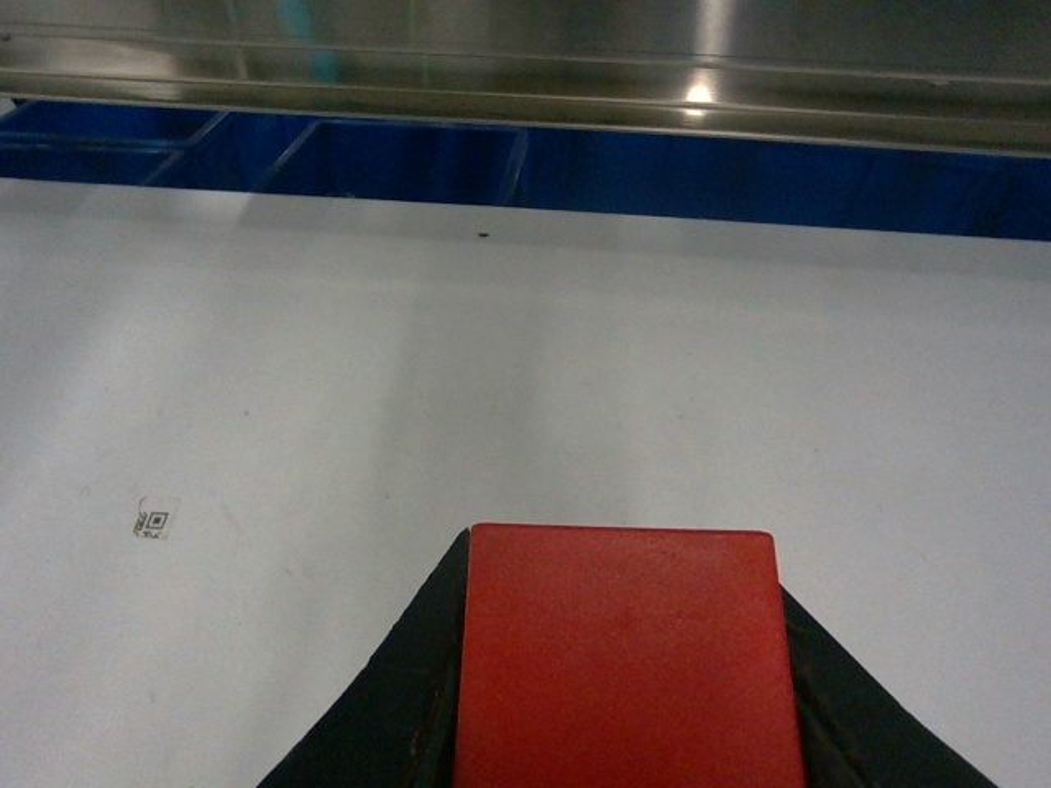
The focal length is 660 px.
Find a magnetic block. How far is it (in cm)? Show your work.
Pixel: (626, 649)
Edges: (463, 655), (787, 655)
Apparent size = 787 - 463 = 324 px
True size ≈ 3.6 cm
Depth = focal length * true size / apparent size = 660 * 3.6 / 324 = 7.3 cm
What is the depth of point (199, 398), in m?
0.33
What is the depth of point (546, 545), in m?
0.08
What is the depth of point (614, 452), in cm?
30.9
